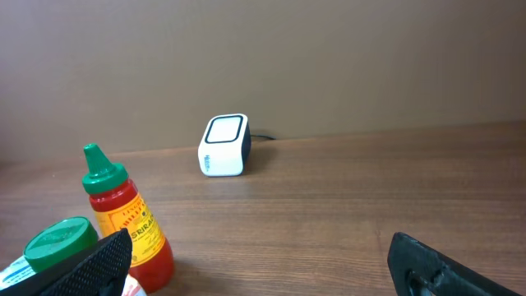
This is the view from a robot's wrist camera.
Prompt: how far till the fingertips are even with the bottle @ x=117, y=202
Response: 0.142 meters

Prompt: is the bottle @ x=117, y=202 more right than the gripper fingers
Response: No

